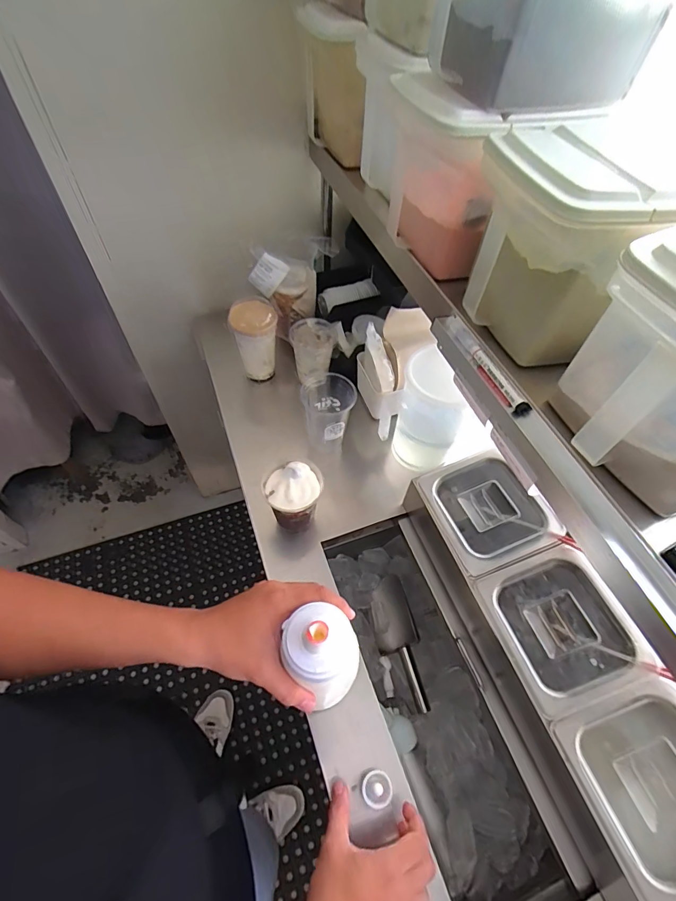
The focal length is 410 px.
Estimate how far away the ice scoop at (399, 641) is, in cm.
79.4
